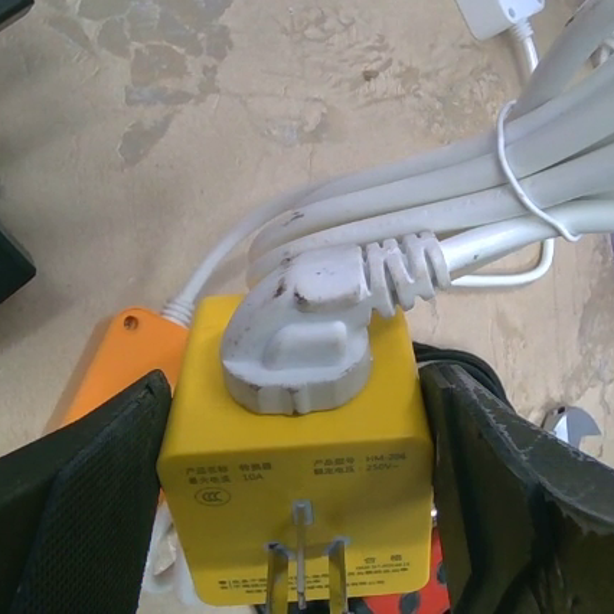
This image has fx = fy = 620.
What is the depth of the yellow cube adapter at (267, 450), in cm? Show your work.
Physical size ≈ 5.2 cm
Endpoints: (162, 450), (431, 450)
Apparent size = 431 - 162 = 269 px
Depth = focal length · physical size / apparent size = 620 · 5.2 / 269 = 12.0 cm
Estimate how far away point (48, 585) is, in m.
0.081
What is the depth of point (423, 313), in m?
0.367
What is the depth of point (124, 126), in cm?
28.0
